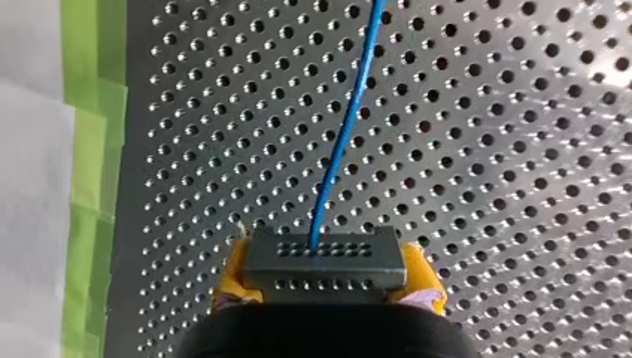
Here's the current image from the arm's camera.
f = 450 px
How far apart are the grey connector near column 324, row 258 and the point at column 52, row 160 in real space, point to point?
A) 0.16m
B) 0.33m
B
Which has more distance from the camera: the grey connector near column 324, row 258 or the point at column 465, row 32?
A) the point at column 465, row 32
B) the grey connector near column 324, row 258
A
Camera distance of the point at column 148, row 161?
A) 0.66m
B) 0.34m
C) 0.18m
B
